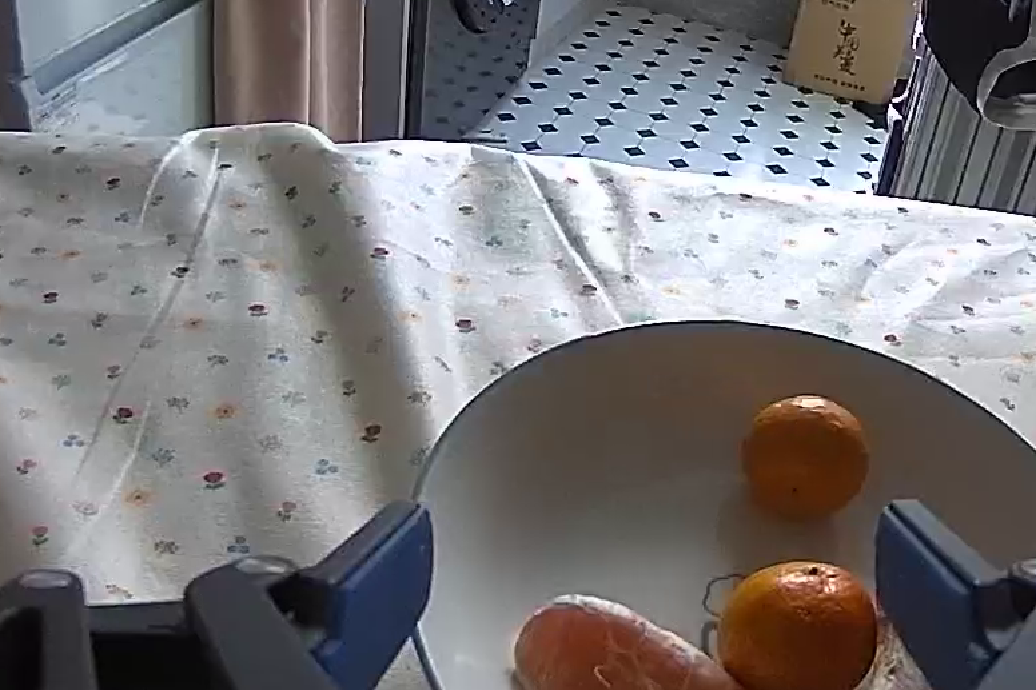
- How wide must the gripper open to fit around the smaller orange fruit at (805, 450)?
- I'd say 1.6 inches.
